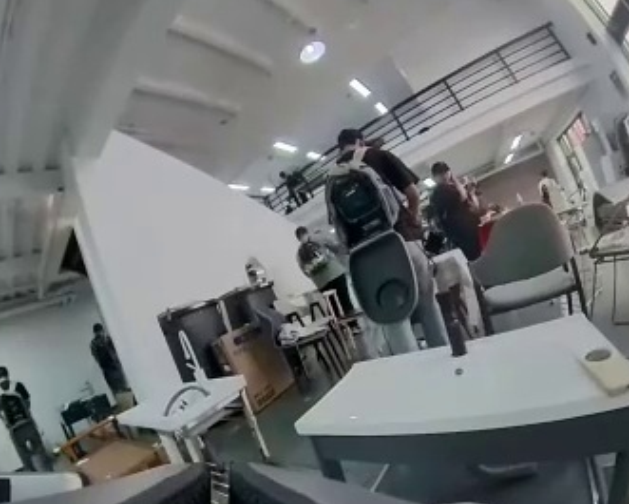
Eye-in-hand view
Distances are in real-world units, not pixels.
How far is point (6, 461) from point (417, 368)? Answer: 4.96 m.
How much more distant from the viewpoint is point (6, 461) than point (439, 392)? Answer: 1.04 m.
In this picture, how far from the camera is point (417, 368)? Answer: 0.82 m.
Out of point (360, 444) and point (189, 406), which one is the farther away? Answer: Point (189, 406).
